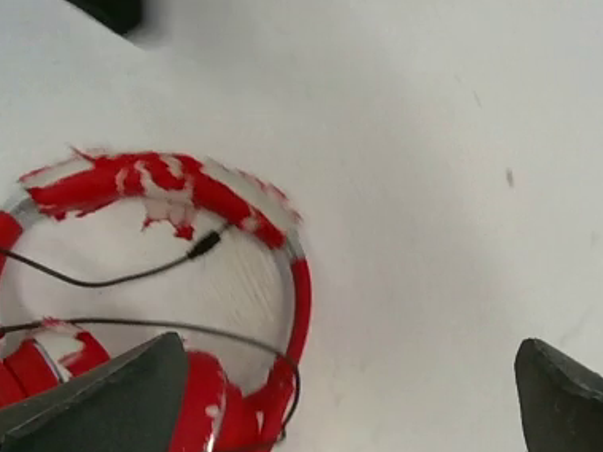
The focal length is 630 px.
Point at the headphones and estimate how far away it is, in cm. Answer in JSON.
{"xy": [228, 422], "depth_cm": 28.6}
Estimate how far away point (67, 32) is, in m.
0.335
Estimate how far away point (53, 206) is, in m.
0.327
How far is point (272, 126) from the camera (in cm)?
36.6
